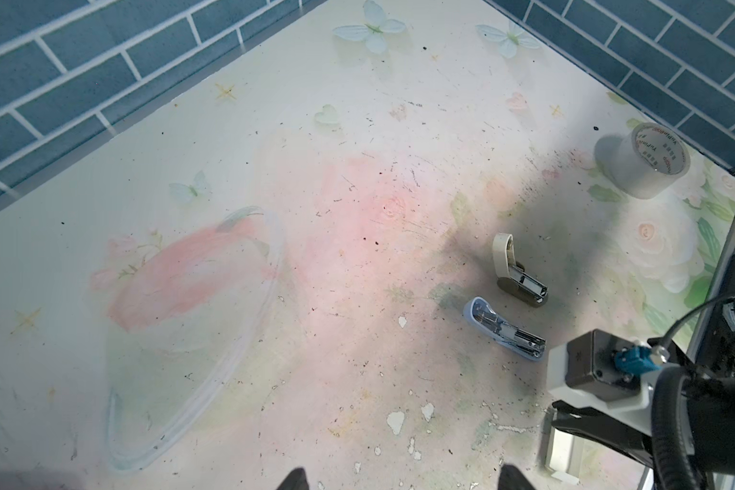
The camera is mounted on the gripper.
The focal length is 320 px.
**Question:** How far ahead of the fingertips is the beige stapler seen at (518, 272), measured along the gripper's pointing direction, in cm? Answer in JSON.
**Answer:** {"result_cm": 29.2}

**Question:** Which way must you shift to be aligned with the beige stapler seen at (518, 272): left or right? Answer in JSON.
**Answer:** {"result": "right"}

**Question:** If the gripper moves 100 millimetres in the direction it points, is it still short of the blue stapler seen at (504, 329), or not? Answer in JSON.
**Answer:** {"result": true}

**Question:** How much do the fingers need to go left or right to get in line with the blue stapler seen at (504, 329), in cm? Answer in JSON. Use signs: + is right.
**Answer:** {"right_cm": 12.4}

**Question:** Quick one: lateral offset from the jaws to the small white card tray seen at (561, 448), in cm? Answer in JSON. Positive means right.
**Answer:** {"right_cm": 17.3}

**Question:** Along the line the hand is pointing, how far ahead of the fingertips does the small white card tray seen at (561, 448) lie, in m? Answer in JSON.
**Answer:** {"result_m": 0.175}

